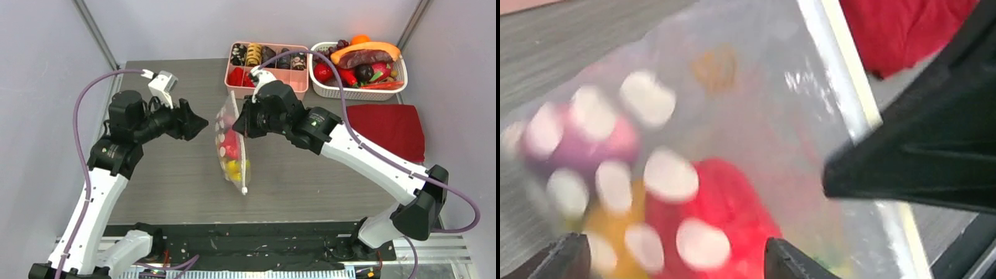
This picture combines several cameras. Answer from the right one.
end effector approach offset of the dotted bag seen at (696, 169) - 8.4 centimeters
